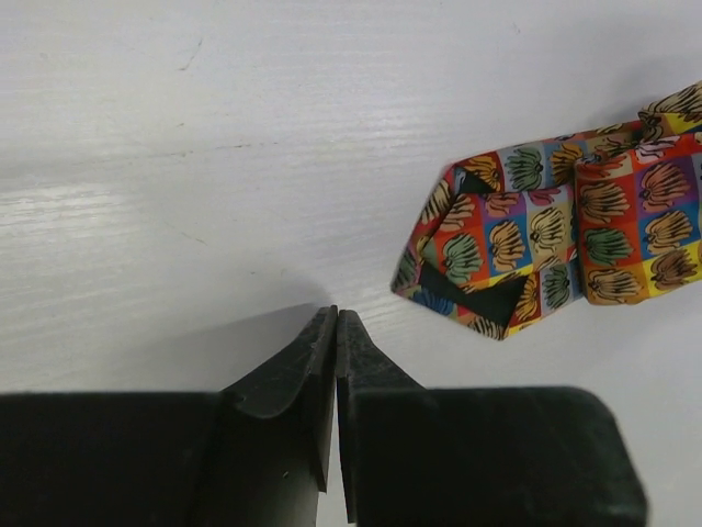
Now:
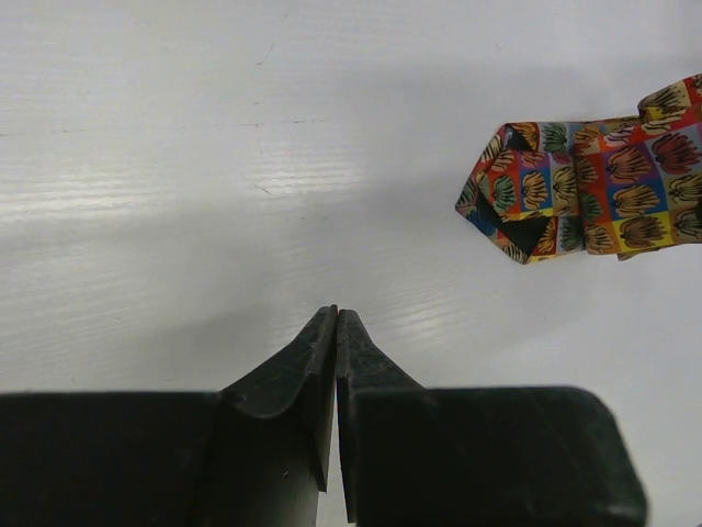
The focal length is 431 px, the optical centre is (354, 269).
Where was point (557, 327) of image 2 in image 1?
hidden
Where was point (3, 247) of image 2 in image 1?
out of view
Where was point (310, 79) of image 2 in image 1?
[258, 87]
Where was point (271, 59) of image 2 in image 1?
[200, 62]
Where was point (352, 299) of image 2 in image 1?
hidden
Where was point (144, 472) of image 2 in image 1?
on the gripper
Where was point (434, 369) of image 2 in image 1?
hidden
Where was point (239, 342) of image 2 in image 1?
hidden
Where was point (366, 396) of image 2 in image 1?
on the gripper
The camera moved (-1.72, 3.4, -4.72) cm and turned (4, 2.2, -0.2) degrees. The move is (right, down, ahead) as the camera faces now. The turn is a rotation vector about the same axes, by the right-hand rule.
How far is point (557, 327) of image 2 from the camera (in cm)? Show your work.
In image 1: hidden, so can't triangulate
Estimated depth ≈ 25.7 cm
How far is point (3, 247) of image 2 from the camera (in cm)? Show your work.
In image 1: out of view, so can't triangulate
Estimated depth ≈ 15.1 cm
